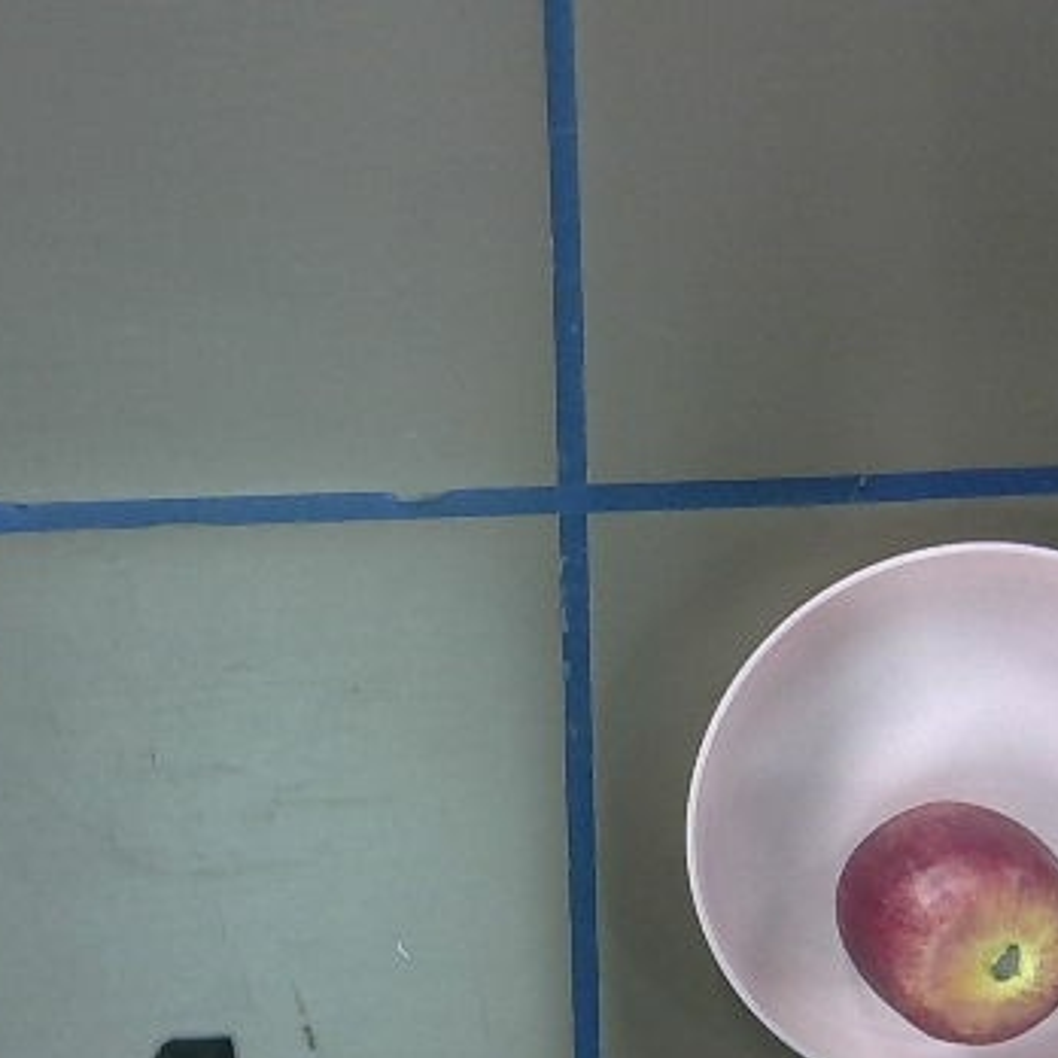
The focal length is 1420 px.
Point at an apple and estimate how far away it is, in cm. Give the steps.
Location: (959, 919)
Edge pixels: (874, 831), (1050, 1007)
Size in the image = sqrt((1050 - 874)^2 + (1007 - 831)^2) = 249 px
Actual size ≈ 7.9 cm
Distance from the camera = focal length * actual size / size in the image = 1420 * 7.9 / 249 = 45.1 cm
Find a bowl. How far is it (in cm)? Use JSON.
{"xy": [1007, 676], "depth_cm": 50.2}
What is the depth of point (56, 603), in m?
0.492
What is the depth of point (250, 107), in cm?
46.6
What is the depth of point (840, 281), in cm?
48.2
